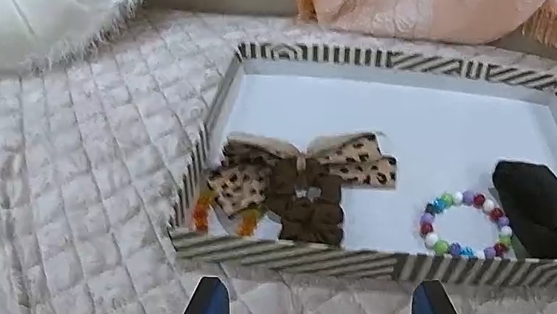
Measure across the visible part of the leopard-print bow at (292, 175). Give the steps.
Actual span ≈ 14.3 cm
Endpoints: (208, 177), (396, 174)
Span in the image = sqrt((396 - 208)^2 + (177 - 174)^2) = 188 px
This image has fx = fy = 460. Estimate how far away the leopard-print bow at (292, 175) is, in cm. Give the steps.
Depth = focal length * actual span / span in the image = 460 * 14.3 / 188 = 35.0 cm
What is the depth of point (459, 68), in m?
0.42
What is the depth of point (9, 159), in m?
0.36
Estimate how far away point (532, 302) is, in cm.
28.3
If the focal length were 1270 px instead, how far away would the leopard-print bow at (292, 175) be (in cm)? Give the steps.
Depth = focal length * actual span / span in the image = 1270 * 14.3 / 188 = 96.6 cm
